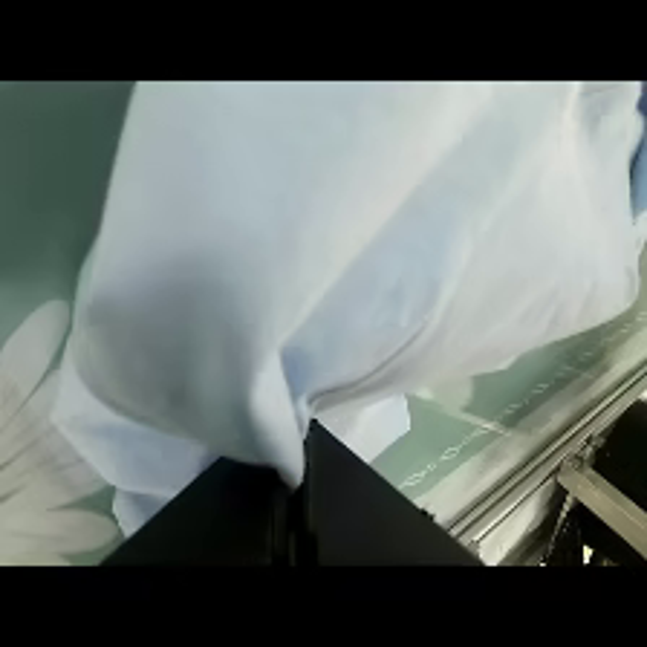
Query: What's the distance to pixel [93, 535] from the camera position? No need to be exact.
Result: 0.21 meters, roughly.
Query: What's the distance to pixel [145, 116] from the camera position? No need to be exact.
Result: 0.17 meters, roughly.
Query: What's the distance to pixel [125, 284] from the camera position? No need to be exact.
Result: 0.18 meters, roughly.
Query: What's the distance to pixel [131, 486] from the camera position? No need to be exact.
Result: 0.21 meters, roughly.
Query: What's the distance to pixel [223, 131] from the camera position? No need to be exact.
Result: 0.18 meters, roughly.
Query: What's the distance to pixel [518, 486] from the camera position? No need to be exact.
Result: 0.50 meters, roughly.
